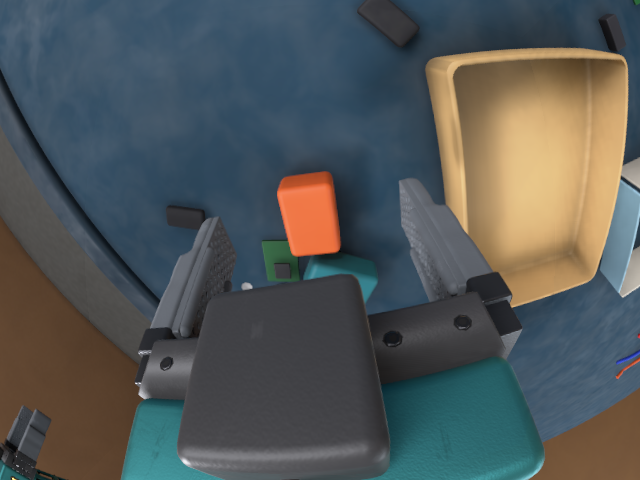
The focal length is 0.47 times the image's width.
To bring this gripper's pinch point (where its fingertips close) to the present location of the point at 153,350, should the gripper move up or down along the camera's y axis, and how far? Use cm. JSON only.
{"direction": "down", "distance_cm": 4.4}

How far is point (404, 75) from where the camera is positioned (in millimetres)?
183

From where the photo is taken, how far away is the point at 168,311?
0.101m

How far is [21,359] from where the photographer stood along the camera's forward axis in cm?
103.7

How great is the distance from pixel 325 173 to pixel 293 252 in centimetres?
6.6

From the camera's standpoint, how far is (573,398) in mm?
553

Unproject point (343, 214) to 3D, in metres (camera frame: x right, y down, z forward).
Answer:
(0.020, -0.021, 0.249)

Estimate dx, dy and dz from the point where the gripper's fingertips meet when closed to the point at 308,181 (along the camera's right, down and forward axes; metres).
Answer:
(-0.004, -0.031, 0.054)

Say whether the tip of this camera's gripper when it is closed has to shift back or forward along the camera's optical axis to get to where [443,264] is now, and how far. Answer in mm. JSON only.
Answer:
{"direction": "back", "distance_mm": 62}

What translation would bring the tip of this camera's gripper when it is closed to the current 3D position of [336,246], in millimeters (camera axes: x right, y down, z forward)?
(17, 16, 73)

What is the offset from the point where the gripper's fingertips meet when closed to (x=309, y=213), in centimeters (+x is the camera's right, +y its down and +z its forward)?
(-0.3, -0.8, 5.7)

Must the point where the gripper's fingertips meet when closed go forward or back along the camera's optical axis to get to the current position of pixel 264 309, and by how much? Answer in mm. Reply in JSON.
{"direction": "back", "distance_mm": 105}

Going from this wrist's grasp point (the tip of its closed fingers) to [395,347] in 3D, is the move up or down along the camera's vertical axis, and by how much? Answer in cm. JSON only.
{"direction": "down", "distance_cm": 3.6}

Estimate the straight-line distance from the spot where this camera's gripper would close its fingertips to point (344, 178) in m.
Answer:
0.085

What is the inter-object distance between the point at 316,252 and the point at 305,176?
60 millimetres

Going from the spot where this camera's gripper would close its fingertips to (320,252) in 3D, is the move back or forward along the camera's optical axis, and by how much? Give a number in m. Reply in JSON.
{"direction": "forward", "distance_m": 0.077}

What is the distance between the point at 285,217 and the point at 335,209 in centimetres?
3.7

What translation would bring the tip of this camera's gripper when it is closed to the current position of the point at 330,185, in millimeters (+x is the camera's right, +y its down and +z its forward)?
(11, -27, 48)

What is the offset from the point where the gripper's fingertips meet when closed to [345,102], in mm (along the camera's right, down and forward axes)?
(22, -86, 39)

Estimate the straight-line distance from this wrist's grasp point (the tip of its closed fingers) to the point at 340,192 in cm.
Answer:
8.6
